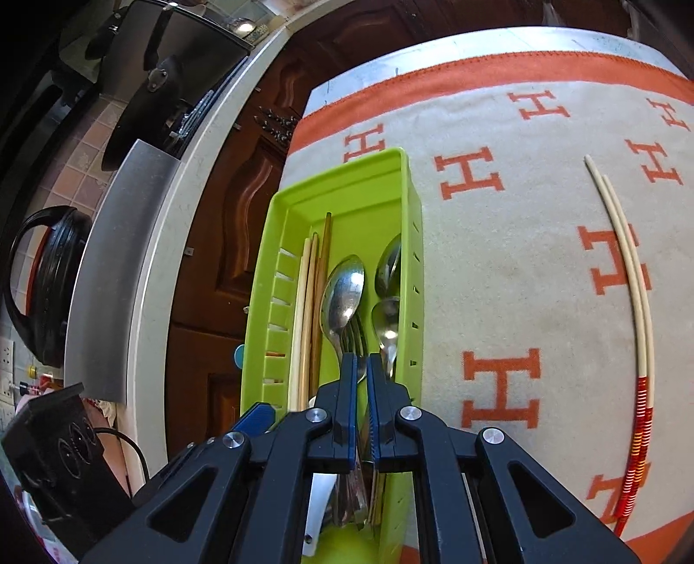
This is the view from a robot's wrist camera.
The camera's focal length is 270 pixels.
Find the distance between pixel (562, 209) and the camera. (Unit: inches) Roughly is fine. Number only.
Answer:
5
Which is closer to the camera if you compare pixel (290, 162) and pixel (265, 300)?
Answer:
pixel (265, 300)
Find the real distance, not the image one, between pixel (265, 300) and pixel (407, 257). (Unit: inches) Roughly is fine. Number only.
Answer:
5
